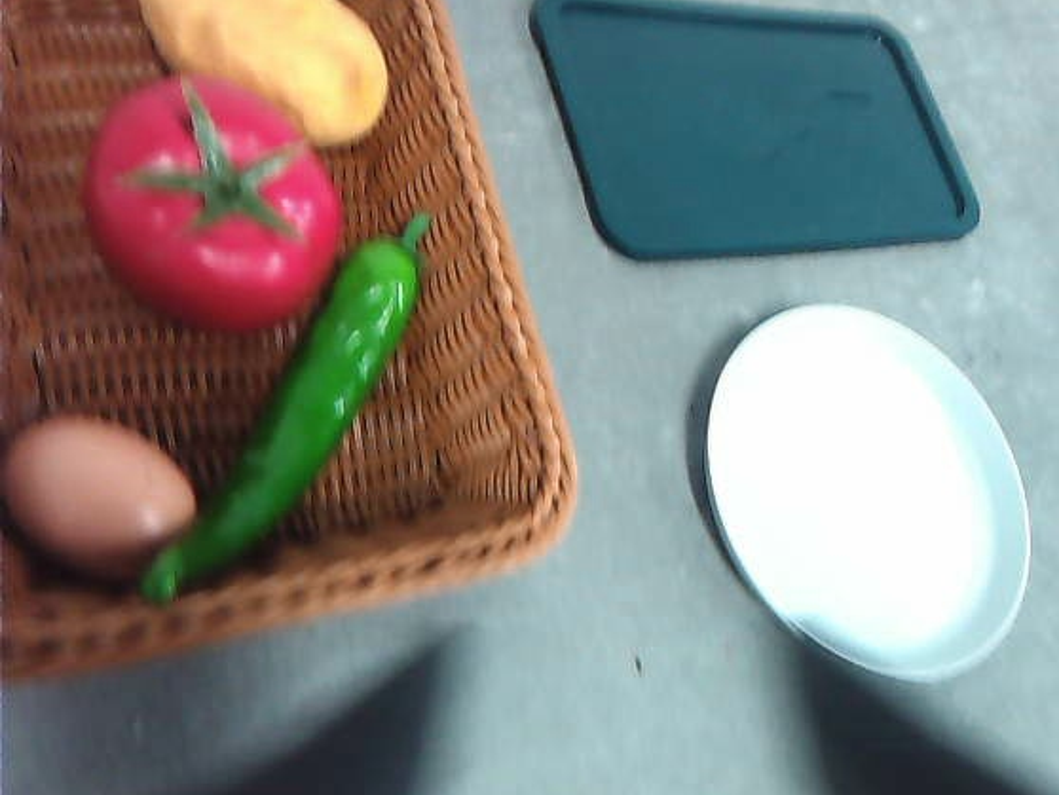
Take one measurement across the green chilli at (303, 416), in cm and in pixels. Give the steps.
Actual span ≈ 2.8 cm
Endpoints: (274, 398), (341, 441)
Apparent span = √((341 - 274)² + (441 - 398)²) = 80 px
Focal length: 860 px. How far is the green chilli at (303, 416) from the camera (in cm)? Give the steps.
Depth = focal length × actual span / apparent span = 860 × 2.8 / 80 = 30.1 cm
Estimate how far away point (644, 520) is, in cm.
38.6
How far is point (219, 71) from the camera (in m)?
0.314
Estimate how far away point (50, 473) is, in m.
0.261
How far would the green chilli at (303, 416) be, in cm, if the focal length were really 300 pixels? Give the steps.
Depth = focal length × actual span / apparent span = 300 × 2.8 / 80 = 10.5 cm
